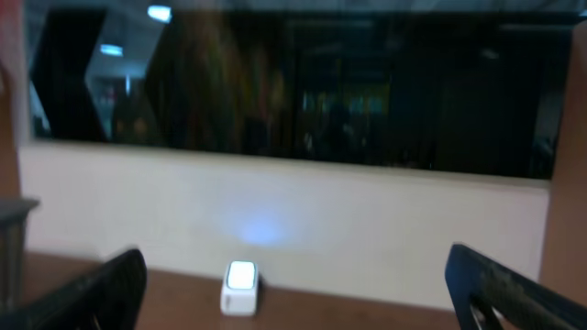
**Question:** depth check: the spot at column 480, row 274 vs the spot at column 451, row 148, which is farther
**Answer:** the spot at column 451, row 148

**Question:** How far into the scene is the spot at column 519, row 153, counting from the camera? Roughly is fine.
**Answer:** 745mm

**Question:** Can you estimate how far the spot at column 471, row 76 is from the spot at column 519, row 153? Roughly is fine.
**Answer:** 229mm

